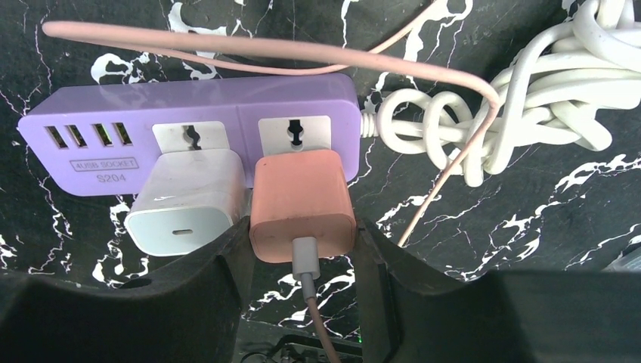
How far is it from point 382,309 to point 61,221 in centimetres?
25.0

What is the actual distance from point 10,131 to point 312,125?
17.4 cm

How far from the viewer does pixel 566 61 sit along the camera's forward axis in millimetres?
139

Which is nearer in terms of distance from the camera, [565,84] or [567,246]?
[565,84]

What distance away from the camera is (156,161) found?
16.2 cm

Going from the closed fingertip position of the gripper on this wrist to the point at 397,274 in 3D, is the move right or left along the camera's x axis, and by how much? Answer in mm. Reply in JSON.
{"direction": "right", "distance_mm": 26}

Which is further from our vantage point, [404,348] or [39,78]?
[39,78]

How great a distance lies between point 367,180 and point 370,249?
0.117 meters

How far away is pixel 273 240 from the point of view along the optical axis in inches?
5.14

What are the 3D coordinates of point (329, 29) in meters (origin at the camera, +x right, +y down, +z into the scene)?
(0.004, -0.074, 0.155)

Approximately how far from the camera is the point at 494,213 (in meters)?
0.239

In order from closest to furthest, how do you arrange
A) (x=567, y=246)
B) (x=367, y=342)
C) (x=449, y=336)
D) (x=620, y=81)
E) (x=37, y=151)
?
(x=449, y=336)
(x=367, y=342)
(x=620, y=81)
(x=37, y=151)
(x=567, y=246)

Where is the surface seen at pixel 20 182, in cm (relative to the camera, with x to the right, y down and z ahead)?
(-19.2, -0.1, 20.6)

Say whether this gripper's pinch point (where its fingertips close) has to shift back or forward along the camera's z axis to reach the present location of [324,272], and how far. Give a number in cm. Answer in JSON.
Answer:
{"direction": "forward", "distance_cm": 12.8}

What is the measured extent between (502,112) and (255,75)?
0.123 m

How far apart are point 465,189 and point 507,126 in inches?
3.38

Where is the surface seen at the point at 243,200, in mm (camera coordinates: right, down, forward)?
(-36, 7, 150)

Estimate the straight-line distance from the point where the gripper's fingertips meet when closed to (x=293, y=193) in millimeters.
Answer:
21

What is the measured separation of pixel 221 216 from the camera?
0.430ft

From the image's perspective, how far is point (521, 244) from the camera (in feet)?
0.862

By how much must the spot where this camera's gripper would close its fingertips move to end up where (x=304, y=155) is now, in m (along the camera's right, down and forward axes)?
(0.000, -0.031, 0.002)

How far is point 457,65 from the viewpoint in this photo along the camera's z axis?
0.168m

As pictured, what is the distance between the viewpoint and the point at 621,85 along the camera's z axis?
135 millimetres

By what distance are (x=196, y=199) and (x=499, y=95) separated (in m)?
0.144

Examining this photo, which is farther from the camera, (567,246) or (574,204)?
(567,246)

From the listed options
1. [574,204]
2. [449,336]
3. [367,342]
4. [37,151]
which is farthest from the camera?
[574,204]

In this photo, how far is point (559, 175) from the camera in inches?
8.58
